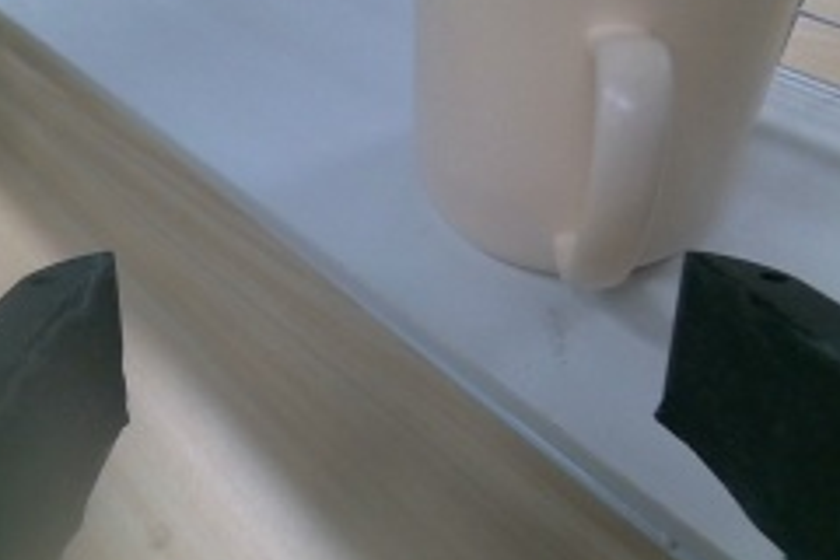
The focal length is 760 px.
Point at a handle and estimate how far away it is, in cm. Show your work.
Location: (600, 250)
Endpoints: (592, 289), (641, 31)
Size in pixels = √((641 − 592)² + (289 − 31)²) = 263 px
Physical size ≈ 5.2 cm
Depth = focal length × physical size ÷ size in pixels = 760 × 5.2 ÷ 263 = 15.0 cm
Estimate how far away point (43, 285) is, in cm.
8.7
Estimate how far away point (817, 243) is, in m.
0.194
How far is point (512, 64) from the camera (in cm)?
15.7
